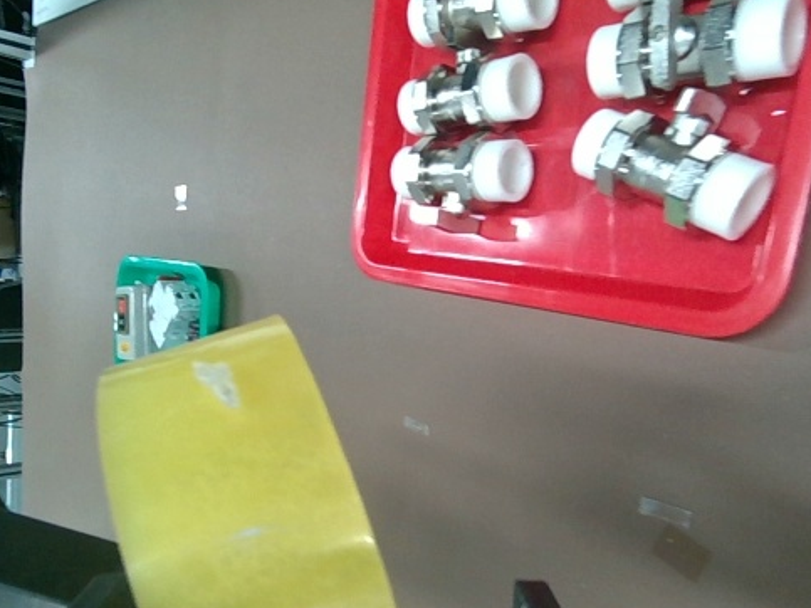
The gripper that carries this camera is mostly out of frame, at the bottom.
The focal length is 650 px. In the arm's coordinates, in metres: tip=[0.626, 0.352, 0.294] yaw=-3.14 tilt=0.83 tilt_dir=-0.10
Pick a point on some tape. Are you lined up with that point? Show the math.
Tape: pixel (261, 588)
Spot straight below the gripper: (737, 441)
Error right in the image ≈ 0.019 m (measured in the arm's xy plane; from this camera angle, the point appears left of the landing spot)
Error up in the image ≈ 0.016 m (measured in the arm's xy plane; from this camera angle, the point appears below the landing spot)
Image right, in the arm's axes = (cos(yaw), sin(yaw)) = (cos(-3.14), sin(-3.14)) = (-1.000, -0.002)
Image up, in the arm's axes = (-sin(yaw), cos(yaw)) = (0.002, -1.000)
Move = error right × image right + error up × image up = 0.019 × (-1.000, -0.002) + 0.016 × (0.002, -1.000) = (-0.019, -0.016) m
New position = tip + move = (0.626, 0.352) + (-0.019, -0.016) = (0.607, 0.336) m
Length of the move = √((-0.019)² + (-0.016)²) = 0.025 m
Lined up (within 0.02 m)? 0.025 ≥ 0.02, so no
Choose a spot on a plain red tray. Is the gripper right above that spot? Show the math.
Plain red tray: pixel (590, 254)
Spot straight below the gripper: (737, 441)
Error right in the image ≈ -0.087 m
Error up in the image ≈ 0.113 m
Image right, in the arm's axes = (cos(yaw), sin(yaw)) = (cos(-3.14), sin(-3.14)) = (-1.000, -0.002)
Image up, in the arm's axes = (-sin(yaw), cos(yaw)) = (0.002, -1.000)
Move = error right × image right + error up × image up = -0.087 × (-1.000, -0.002) + 0.113 × (0.002, -1.000) = (0.087, -0.113) m
New position = tip + move = (0.626, 0.352) + (0.087, -0.113) = (0.713, 0.239) m
Length of the move = √(0.087² + (-0.113)²) = 0.143 m
Lined up (within 0.02 m)? 0.143 ≥ 0.02, so no
